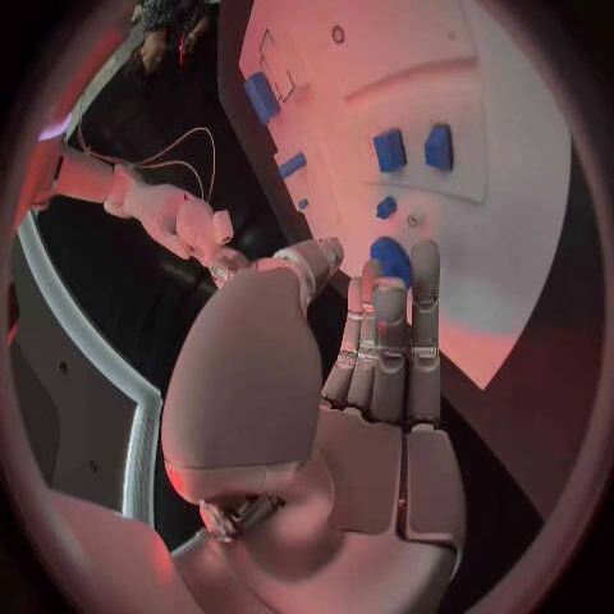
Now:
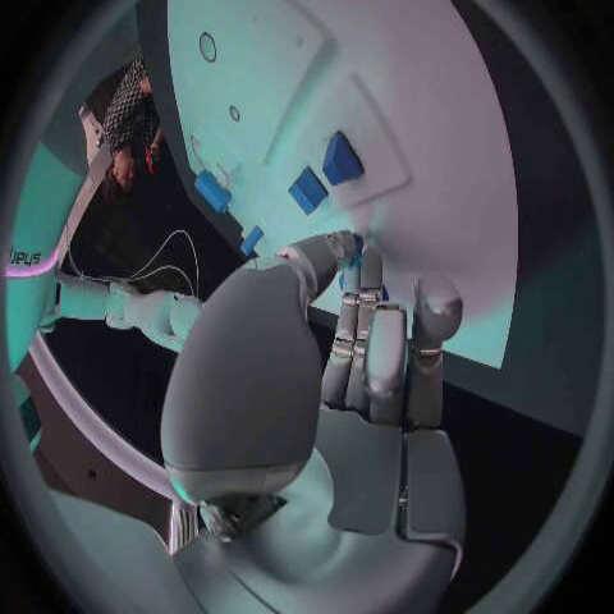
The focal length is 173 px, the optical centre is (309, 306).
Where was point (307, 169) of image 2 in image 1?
[396, 131]
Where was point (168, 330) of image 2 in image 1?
[171, 229]
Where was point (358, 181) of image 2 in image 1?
[443, 173]
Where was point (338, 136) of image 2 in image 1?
[445, 128]
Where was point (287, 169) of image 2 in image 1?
[371, 118]
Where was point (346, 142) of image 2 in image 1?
[448, 137]
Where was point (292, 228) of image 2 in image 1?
[346, 175]
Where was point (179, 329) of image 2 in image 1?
[184, 230]
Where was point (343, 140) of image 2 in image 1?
[447, 134]
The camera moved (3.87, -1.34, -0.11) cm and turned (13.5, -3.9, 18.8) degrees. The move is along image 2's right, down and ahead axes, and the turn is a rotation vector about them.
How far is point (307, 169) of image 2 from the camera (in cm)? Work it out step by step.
In image 1: (396, 131)
Lens distortion: too large to triangulate
Depth: about 10.8 cm
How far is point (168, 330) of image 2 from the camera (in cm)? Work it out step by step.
In image 1: (171, 229)
Lens distortion: too large to triangulate
Depth: about 33.3 cm
